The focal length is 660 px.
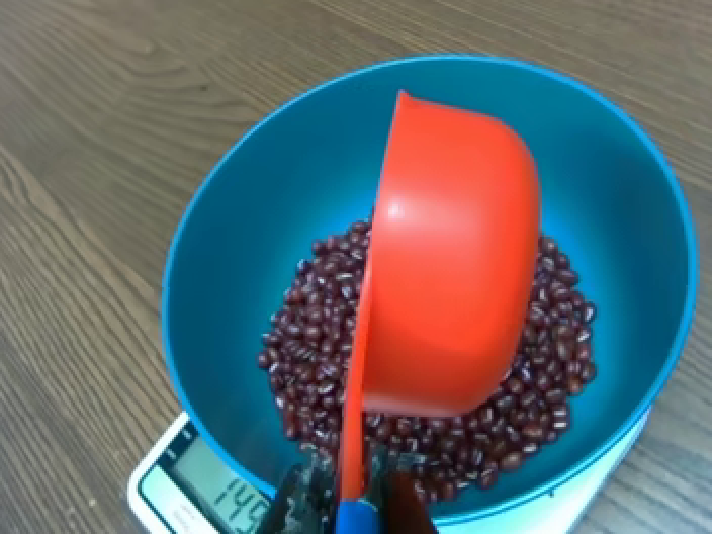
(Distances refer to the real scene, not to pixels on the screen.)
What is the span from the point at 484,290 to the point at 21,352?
1.042 feet

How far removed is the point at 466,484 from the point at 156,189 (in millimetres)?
263

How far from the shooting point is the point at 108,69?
46.6 centimetres

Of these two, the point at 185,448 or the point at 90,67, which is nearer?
the point at 185,448

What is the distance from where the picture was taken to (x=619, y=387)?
21.1 centimetres

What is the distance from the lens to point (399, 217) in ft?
0.369

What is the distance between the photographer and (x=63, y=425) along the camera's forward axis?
1.070 feet

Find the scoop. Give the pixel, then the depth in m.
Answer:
(446, 263), 0.113 m

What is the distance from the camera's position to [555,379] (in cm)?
23.0

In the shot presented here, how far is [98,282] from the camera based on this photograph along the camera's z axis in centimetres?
36.7

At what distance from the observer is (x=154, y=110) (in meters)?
0.430

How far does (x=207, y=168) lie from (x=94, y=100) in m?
0.124

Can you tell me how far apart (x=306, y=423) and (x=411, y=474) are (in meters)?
0.040

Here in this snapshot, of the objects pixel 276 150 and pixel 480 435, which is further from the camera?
pixel 276 150

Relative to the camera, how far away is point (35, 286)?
377mm

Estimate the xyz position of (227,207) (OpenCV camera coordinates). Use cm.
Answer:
(-4.8, -2.3, 24.9)

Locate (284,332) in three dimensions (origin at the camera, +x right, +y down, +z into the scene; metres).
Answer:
(-0.028, 0.026, 0.259)

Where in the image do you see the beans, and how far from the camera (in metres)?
(312, 336), 0.250 metres

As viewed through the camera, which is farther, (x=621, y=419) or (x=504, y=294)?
(x=621, y=419)
